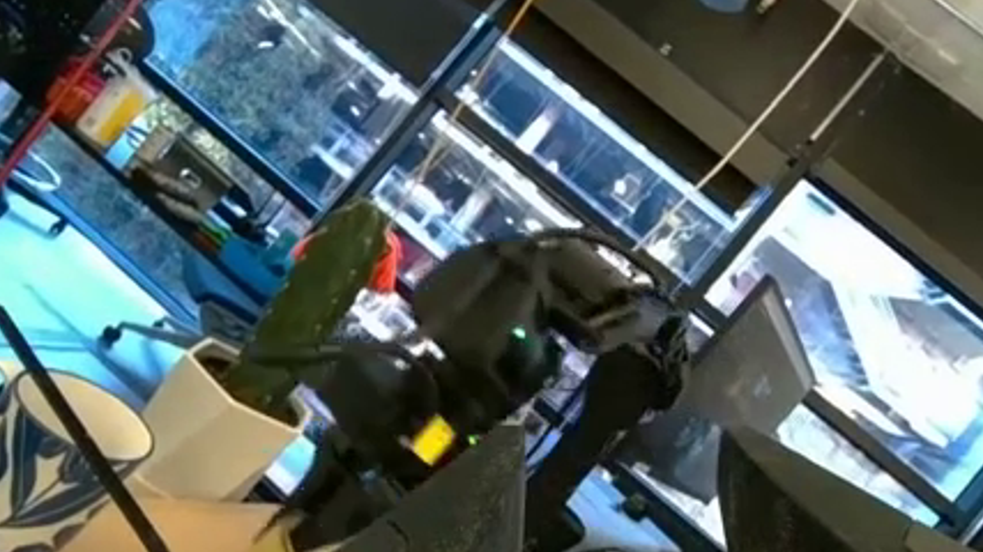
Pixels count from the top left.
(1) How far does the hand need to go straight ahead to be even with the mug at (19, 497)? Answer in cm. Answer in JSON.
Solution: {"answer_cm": 24.4}
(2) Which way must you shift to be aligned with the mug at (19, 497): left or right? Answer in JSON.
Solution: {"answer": "left"}
